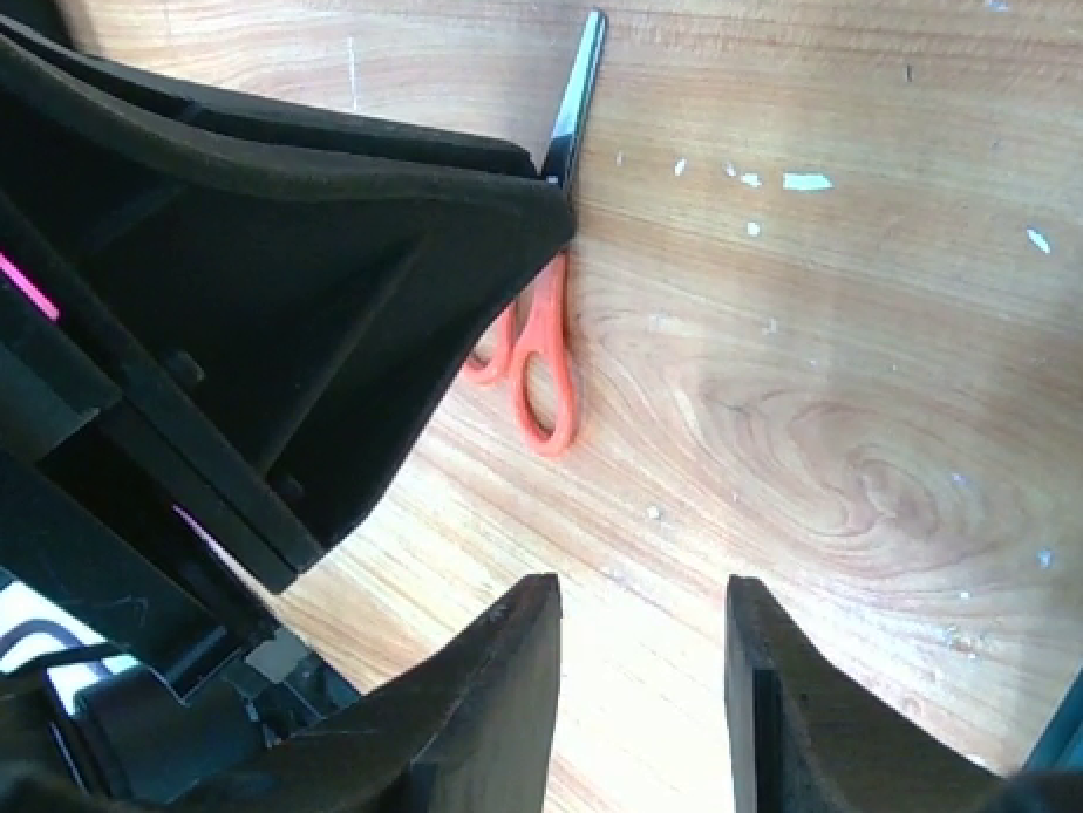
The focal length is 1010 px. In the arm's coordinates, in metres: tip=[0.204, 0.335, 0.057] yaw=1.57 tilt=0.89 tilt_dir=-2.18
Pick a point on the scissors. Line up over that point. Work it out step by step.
Scissors: at (540, 340)
Where the gripper would land: (812, 517)
Error right in the picture ≈ -0.070 m
Error up in the picture ≈ 0.018 m
Picture right, in the arm's axes = (cos(yaw), sin(yaw)) = (cos(1.57), sin(1.57)) = (0.001, 1.000)
Picture up, in the arm's axes = (-sin(yaw), cos(yaw)) = (-1.000, 0.001)
Move = error right × picture right + error up × picture up = -0.070 × (0.001, 1.000) + 0.018 × (-1.000, 0.001) = (-0.018, -0.070) m
Goal = tip + move = (0.204, 0.335) + (-0.018, -0.070) = (0.186, 0.265) m
Length of the move = √((-0.018)² + (-0.070)²) = 0.072 m
Lined up before moving (within 0.02 m)? 0.072 ≥ 0.02, so no
